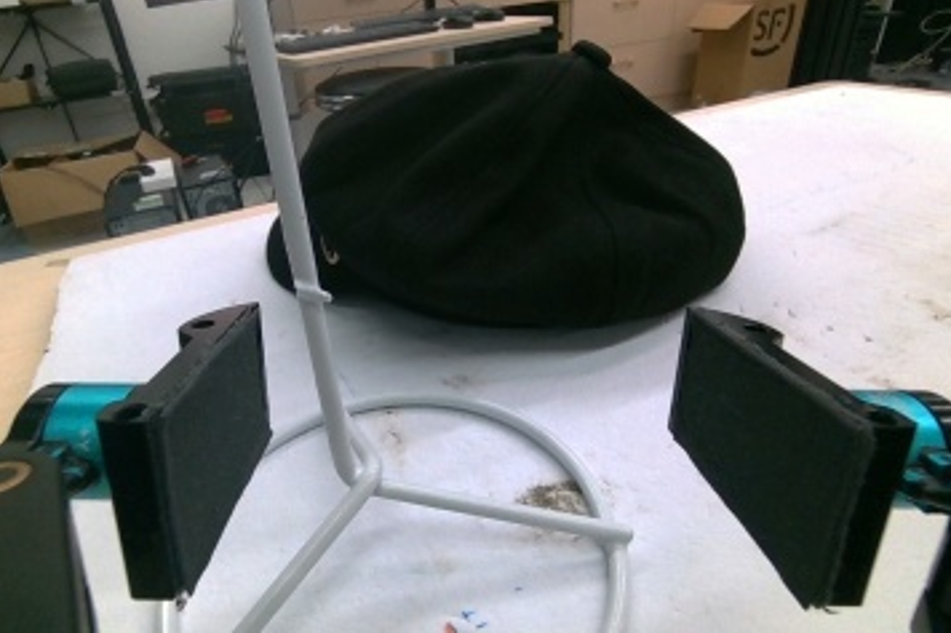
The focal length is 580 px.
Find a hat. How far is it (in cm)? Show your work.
Location: (522, 201)
Endpoints: (498, 63), (544, 323)
Span in the image = sqrt((544 - 498)^2 + (323 - 63)^2) = 264 px
Physical span: about 12.3 cm
Distance from the camera = focal length * physical span / span in the image = 580 * 12.3 / 264 = 27.0 cm
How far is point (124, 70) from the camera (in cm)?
264.6
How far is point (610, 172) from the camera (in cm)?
26.7
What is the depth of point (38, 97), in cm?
253.3
